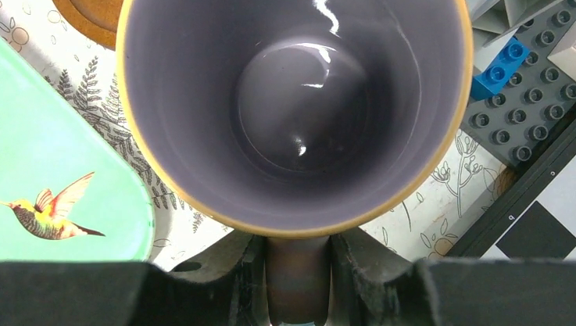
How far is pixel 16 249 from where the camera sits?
0.21 m

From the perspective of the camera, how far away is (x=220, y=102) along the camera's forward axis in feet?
0.39

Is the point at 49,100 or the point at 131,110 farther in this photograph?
the point at 49,100

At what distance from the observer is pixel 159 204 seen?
0.21 meters

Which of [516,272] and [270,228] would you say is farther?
[270,228]

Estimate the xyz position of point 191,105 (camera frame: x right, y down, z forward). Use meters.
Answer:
(-0.028, -0.017, 0.099)

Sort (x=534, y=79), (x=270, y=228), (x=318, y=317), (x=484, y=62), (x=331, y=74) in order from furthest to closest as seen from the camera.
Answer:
(x=534, y=79), (x=484, y=62), (x=331, y=74), (x=318, y=317), (x=270, y=228)

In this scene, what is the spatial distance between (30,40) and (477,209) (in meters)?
0.30

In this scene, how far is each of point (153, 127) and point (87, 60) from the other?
17.3cm

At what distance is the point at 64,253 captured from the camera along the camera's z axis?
0.687 feet

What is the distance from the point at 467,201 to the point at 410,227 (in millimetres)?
40

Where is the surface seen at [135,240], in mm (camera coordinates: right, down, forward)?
(-93, 47, 209)

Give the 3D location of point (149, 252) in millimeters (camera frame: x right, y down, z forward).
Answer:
(-80, 52, 199)

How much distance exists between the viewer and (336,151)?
5.30 inches

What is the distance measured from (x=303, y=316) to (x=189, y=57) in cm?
8.5

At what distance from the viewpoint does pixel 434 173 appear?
0.689 ft

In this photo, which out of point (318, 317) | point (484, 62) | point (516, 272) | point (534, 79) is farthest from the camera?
point (534, 79)

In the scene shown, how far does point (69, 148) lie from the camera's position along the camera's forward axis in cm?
21.0

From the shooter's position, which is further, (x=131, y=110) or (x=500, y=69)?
(x=500, y=69)

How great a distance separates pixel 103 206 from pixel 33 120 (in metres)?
0.07

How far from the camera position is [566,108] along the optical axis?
0.20 metres

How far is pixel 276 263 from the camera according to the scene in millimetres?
101

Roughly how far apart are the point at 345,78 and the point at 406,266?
7.8cm
